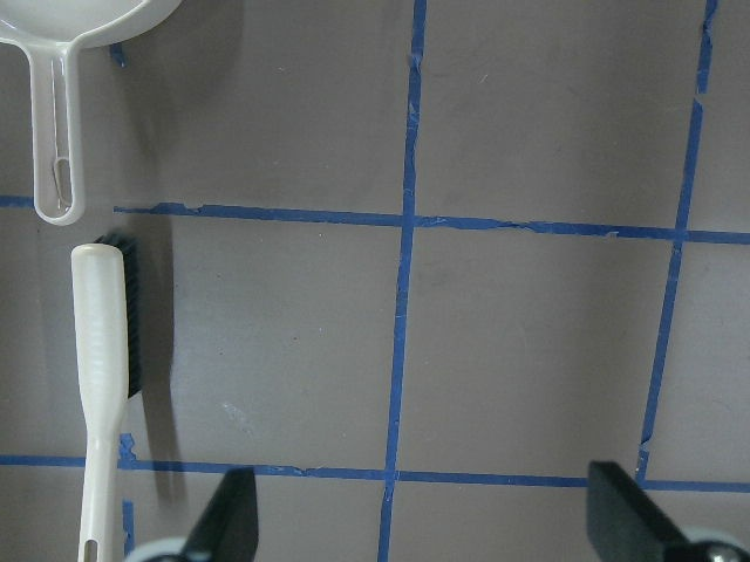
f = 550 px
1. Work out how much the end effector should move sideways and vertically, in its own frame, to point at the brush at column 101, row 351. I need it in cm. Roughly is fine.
23 centimeters to the left, 3 centimeters down
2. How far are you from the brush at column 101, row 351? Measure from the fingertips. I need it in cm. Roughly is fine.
35 centimeters
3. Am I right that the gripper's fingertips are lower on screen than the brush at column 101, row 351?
yes
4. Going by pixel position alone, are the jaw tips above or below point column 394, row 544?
above
